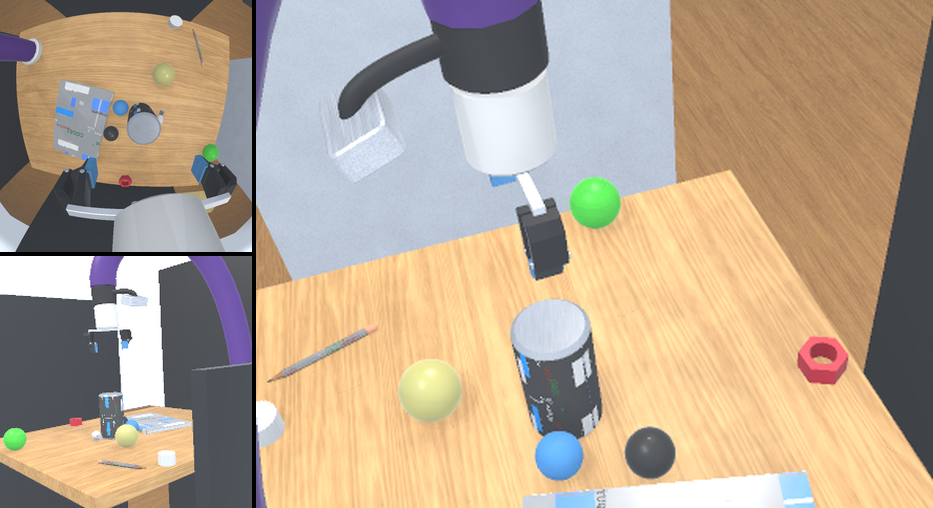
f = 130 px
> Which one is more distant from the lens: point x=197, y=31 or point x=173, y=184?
That would be point x=173, y=184.
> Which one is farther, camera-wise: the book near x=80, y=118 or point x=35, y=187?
I think point x=35, y=187.
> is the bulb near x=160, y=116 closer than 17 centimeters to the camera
No
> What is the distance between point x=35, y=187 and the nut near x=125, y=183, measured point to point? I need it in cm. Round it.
Best guess: 236 centimeters.
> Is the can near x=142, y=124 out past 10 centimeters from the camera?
Yes
